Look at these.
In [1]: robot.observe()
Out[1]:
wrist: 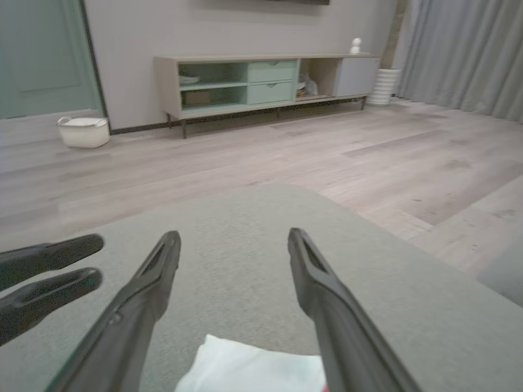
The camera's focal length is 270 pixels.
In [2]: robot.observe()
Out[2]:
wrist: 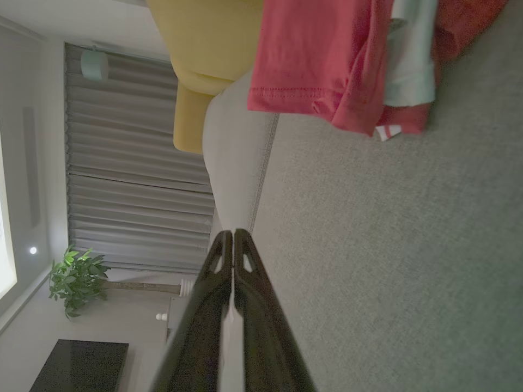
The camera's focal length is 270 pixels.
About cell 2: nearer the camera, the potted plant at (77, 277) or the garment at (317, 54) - The garment.
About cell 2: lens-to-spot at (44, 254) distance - 11.1 ft.
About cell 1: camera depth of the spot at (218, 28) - 6.6 ft.
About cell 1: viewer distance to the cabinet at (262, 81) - 6.7 ft.
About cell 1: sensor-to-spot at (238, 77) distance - 6.7 ft.
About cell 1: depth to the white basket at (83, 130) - 5.4 ft.
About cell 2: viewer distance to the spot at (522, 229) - 0.3 ft.
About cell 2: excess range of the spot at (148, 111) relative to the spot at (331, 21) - 10.5 ft.
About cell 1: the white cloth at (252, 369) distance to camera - 0.6 ft.
